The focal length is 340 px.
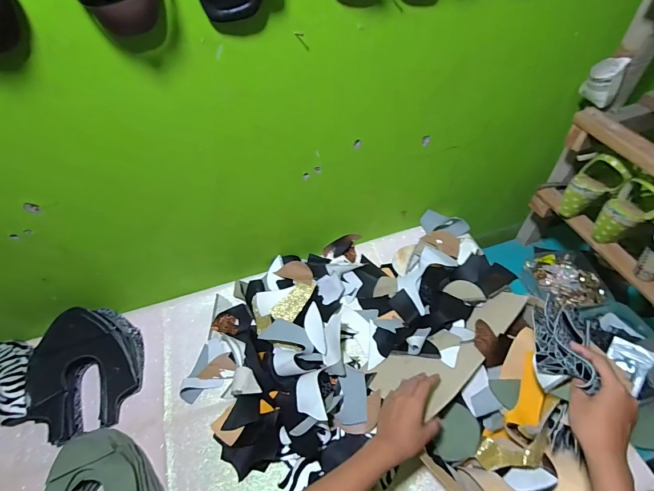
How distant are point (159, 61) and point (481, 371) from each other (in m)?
0.700

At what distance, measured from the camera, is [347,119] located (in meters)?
0.645

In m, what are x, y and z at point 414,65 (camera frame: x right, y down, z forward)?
(0.148, -0.303, 0.578)

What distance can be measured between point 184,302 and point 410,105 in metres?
0.669

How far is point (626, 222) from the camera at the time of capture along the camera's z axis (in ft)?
2.104

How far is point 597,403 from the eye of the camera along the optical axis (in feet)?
1.329

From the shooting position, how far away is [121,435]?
0.633m

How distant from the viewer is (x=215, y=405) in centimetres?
67.2

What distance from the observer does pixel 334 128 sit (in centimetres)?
65.9

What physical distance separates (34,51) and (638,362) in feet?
3.754

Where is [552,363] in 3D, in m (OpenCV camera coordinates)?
(0.301, 0.157, 0.458)

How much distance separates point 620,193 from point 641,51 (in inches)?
10.04

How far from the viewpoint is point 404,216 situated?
0.876 metres

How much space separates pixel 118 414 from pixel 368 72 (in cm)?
79.1

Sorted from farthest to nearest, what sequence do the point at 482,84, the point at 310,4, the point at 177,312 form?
the point at 177,312
the point at 482,84
the point at 310,4

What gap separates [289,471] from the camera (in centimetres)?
59.7

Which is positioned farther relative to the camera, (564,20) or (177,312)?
(177,312)

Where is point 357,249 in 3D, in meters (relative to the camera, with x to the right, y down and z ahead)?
(0.079, 0.011, 0.882)

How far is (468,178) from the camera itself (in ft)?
2.758

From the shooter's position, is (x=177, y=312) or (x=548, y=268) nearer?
(x=177, y=312)

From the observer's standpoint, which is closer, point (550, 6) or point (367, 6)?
point (367, 6)

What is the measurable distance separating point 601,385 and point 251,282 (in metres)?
0.656

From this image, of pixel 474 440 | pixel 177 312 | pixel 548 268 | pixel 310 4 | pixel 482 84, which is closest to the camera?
pixel 310 4
